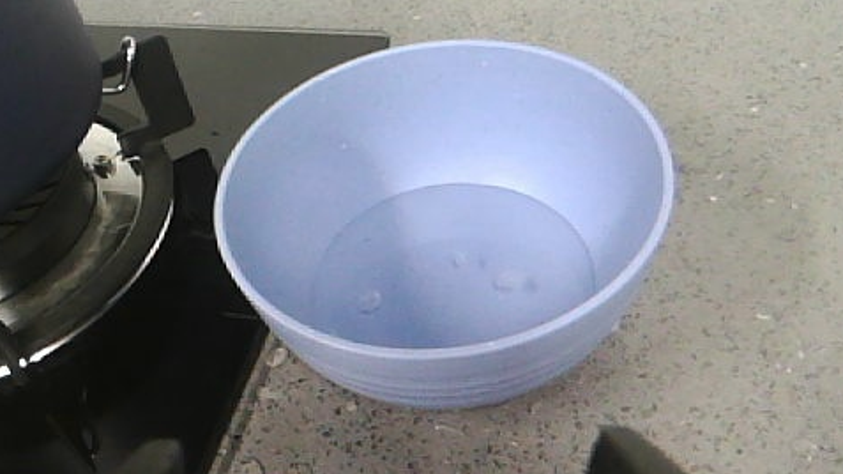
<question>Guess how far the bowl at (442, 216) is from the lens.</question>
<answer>Roughly 34.7 centimeters from the viewpoint.</answer>
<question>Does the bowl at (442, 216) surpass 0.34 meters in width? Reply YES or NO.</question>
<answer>NO</answer>
